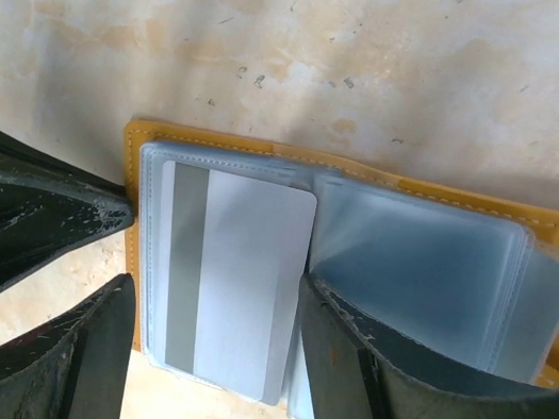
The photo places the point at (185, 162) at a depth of 151 mm.
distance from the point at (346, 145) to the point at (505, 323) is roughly 66 mm
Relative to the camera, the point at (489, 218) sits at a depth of 122 mm.
